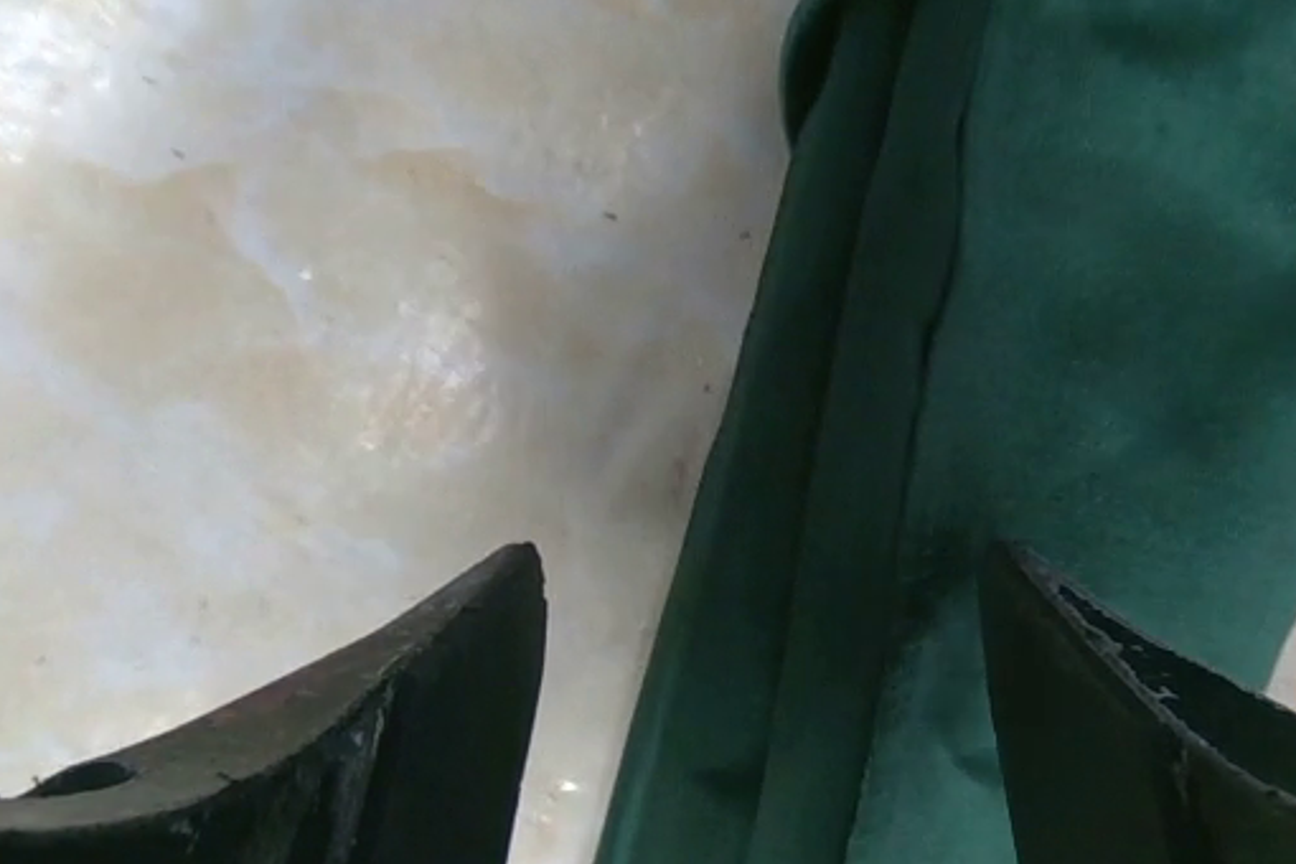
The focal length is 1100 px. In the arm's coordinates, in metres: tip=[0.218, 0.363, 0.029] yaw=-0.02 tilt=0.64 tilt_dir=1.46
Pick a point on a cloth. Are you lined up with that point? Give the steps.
Cloth: pixel (1167, 26)
Where the gripper would land if it went straight down: (761, 557)
Error right in the image ≈ 0.052 m
Error up in the image ≈ 0.070 m
Image right, in the arm's axes = (cos(yaw), sin(yaw)) = (cos(-0.02), sin(-0.02)) = (1.000, -0.020)
Image up, in the arm's axes = (-sin(yaw), cos(yaw)) = (0.020, 1.000)
Move = error right × image right + error up × image up = 0.052 × (1.000, -0.020) + 0.070 × (0.020, 1.000) = (0.053, 0.069) m
Goal = tip + move = (0.218, 0.363) + (0.053, 0.069) = (0.271, 0.432) m
Distance to move = √(0.053² + 0.069²) = 0.087 m
Lined up (within 0.02 m)? 0.087 ≥ 0.02, so no
